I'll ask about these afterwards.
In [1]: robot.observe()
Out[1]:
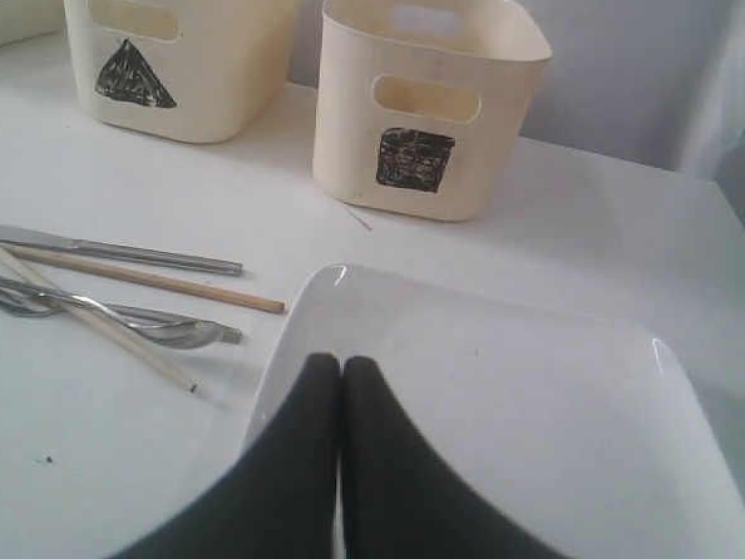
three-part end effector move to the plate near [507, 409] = Right: 97 millimeters, down: 147 millimeters, forward: 195 millimeters.
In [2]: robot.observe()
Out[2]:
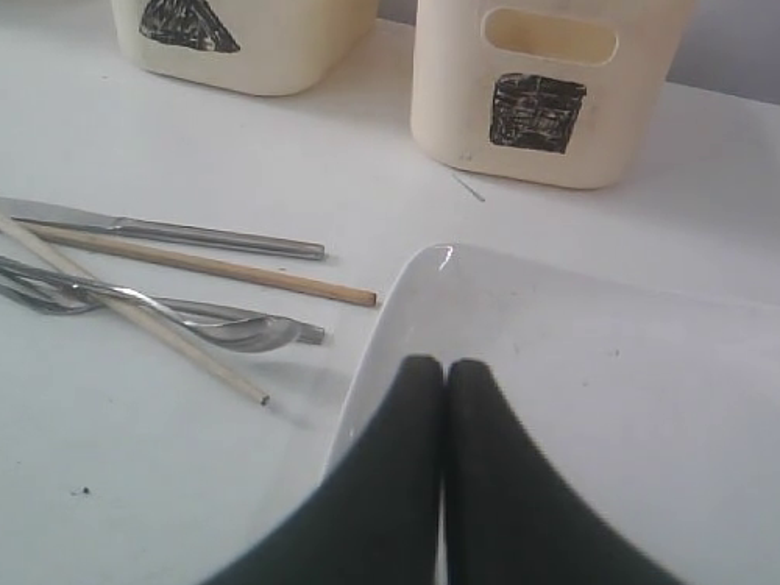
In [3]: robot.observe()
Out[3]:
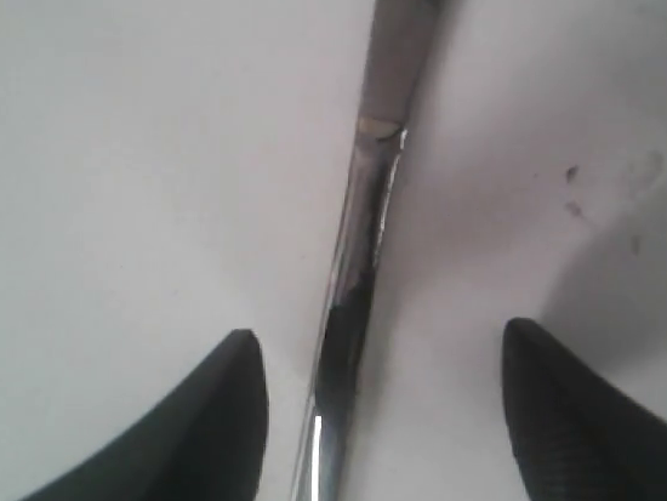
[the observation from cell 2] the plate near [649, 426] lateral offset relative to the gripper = Right: 95 millimeters.
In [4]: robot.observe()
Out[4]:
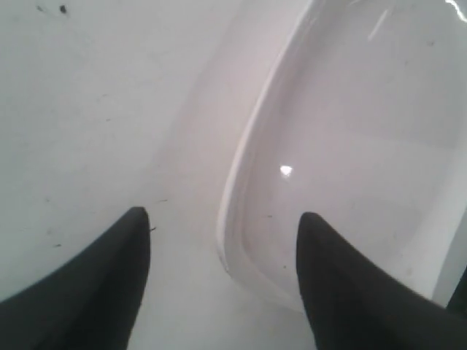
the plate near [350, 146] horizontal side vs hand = Right.
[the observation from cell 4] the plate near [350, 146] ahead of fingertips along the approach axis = 131 millimeters.
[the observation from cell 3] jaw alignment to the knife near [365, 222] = Left: 1 millimeter, up: 26 millimeters.
